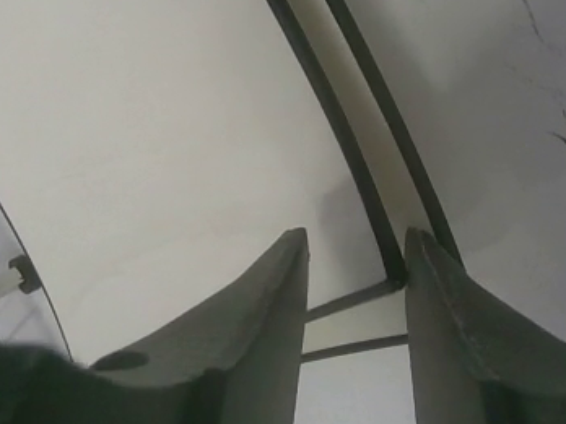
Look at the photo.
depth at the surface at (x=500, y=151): 149 mm
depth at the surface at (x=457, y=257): 169 mm
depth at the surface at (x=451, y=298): 100 mm
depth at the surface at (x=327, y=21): 156 mm
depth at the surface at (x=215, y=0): 180 mm
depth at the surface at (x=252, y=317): 96 mm
